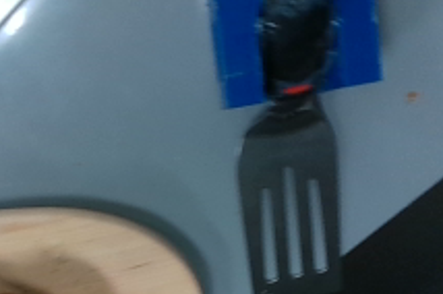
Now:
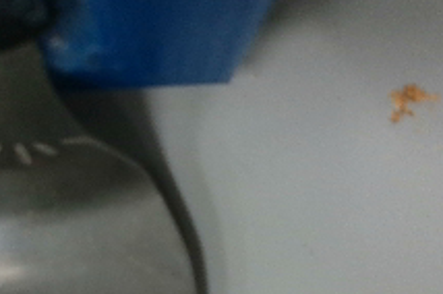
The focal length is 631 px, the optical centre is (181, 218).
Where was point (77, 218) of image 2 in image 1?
[298, 132]
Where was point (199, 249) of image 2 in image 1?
[334, 139]
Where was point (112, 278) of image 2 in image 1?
[308, 150]
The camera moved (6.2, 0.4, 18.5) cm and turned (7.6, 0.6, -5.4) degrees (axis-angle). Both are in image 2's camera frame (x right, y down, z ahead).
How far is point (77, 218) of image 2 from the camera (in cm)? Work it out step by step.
Same point in image 1: (298, 132)
Lens distortion: small
Without the rotation = (298, 132) rotated by (-7.6, -0.6, 5.4) degrees = (294, 227)
Parallax in x = 294 - 77 = 217 px
Pixels from centre = 294 - 181 = 113 px
Depth = (focal length × move right - pixels from centre × move ahead) / parallax = (631 × 6.2 - 113 × 18.5) / 217 = (3912.2 - 2090.5) / 217 = 1821.7 / 217 = 8.4 cm
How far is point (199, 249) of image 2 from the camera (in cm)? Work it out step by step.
Same point in image 1: (334, 139)
Lens distortion: small
Without the rotation = (334, 139) rotated by (-7.6, -0.6, 5.4) degrees = (329, 237)
Parallax in x = 329 - 199 = 130 px
Pixels from centre = 329 - 181 = 148 px
Depth = (focal length × move right - pixels from centre × move ahead) / parallax = (631 × 6.2 - 148 × 18.5) / 130 = (3912.2 - 2738) / 130 = 1174.2 / 130 = 9.0 cm
